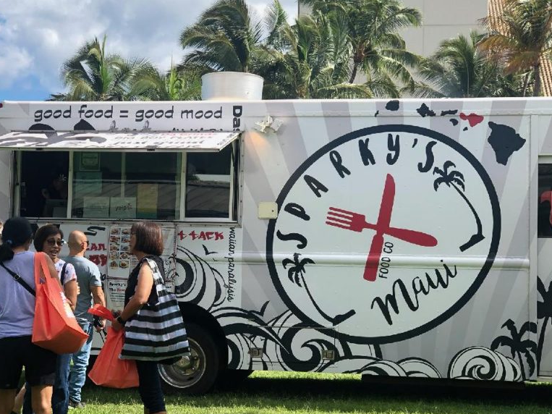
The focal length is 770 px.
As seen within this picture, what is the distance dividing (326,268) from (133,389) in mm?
2514

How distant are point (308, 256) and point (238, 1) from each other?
2520 cm

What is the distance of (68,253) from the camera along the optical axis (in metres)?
8.07

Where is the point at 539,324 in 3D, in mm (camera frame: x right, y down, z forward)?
(2524, 1127, 7375)

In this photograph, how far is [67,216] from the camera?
26.8ft

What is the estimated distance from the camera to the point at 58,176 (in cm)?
824

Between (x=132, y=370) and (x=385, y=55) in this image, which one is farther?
(x=385, y=55)

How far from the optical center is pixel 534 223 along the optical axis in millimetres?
7432

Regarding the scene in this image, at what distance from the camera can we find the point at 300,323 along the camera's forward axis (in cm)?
773

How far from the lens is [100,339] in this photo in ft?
26.3

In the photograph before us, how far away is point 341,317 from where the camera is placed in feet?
25.1

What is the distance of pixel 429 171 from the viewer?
302 inches

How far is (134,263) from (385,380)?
9.45 ft

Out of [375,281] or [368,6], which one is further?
[368,6]

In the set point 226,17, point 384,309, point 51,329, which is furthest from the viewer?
point 226,17

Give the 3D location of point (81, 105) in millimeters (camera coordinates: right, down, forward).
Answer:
(-2110, -1101, 8385)

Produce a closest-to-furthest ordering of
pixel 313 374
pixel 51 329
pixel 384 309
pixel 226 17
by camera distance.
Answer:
pixel 51 329 < pixel 384 309 < pixel 313 374 < pixel 226 17

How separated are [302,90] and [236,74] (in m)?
21.9

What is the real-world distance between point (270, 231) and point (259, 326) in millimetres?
977

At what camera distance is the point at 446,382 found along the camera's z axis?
779cm

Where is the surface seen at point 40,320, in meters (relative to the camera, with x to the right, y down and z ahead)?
(-1.56, 0.75, 5.08)

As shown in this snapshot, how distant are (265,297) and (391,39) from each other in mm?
27884
